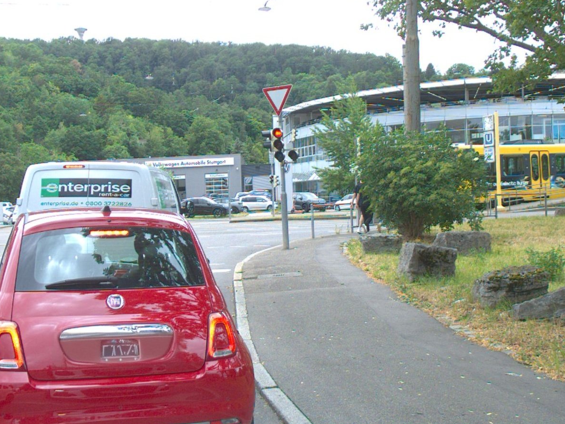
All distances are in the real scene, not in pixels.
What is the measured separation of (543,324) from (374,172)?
10965 millimetres

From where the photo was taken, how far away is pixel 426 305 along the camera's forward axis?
980 cm

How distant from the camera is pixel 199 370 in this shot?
406 centimetres

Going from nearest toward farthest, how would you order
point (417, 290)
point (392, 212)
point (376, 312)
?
1. point (376, 312)
2. point (417, 290)
3. point (392, 212)

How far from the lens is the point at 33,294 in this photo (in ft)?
13.4

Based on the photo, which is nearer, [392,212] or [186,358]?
[186,358]

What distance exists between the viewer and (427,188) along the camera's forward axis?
18019 mm

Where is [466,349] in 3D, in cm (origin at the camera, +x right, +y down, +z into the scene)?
(172, 123, 737)

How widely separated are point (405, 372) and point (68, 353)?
344 centimetres

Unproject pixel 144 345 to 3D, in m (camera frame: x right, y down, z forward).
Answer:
(-0.73, 0.68, 4.05)

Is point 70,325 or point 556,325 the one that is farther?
point 556,325

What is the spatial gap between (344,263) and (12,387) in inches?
449

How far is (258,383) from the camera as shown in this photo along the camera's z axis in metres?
4.22

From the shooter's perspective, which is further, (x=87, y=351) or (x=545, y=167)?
(x=545, y=167)

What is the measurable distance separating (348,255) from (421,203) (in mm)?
2709

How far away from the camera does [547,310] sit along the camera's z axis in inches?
328

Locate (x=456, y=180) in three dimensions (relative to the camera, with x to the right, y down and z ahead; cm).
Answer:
(400, -71, 1810)

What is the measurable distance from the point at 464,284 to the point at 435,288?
1.62 feet

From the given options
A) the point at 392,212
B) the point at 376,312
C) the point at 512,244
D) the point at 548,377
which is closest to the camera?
the point at 548,377

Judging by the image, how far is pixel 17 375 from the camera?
3.81 metres

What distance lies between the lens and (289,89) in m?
19.8

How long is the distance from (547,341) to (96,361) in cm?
492

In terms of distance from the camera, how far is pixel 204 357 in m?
4.10
